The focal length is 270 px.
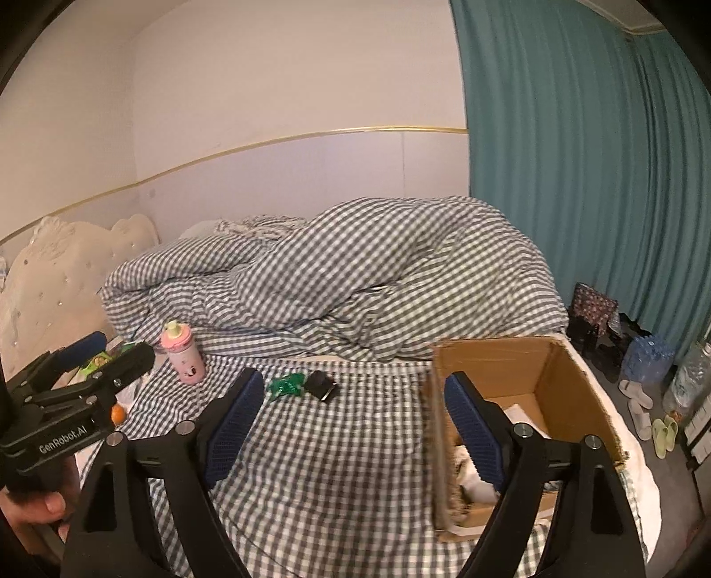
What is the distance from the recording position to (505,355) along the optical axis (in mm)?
403

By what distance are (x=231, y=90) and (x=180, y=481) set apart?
167.5cm

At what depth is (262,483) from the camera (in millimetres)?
353

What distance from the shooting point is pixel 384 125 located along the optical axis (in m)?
1.122

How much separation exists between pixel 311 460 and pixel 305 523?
0.391 feet

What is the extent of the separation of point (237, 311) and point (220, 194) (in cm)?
108.5

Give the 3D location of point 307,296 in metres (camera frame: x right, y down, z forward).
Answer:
(-0.104, -0.004, 0.586)

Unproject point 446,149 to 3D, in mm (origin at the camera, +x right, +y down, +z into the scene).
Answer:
(442, -723, 1139)

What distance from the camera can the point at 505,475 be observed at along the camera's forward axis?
6.6 cm

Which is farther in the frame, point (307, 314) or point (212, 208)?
point (212, 208)

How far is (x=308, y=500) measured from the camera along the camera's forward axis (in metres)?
0.330

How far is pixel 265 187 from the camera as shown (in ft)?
4.313

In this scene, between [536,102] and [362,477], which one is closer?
[362,477]

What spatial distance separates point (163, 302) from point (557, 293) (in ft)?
3.675

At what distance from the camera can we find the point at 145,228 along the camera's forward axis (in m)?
1.367

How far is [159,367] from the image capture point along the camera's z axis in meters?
0.601

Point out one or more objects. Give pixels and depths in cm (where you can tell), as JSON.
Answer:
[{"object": "green packet", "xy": [287, 385], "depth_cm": 53.6}, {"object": "teal curtain", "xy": [578, 178]}, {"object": "pink bottle", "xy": [185, 356], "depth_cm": 54.3}, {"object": "open cardboard box", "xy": [489, 365], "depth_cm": 41.7}]

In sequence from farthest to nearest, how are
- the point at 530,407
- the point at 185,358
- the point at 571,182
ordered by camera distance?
the point at 571,182
the point at 185,358
the point at 530,407
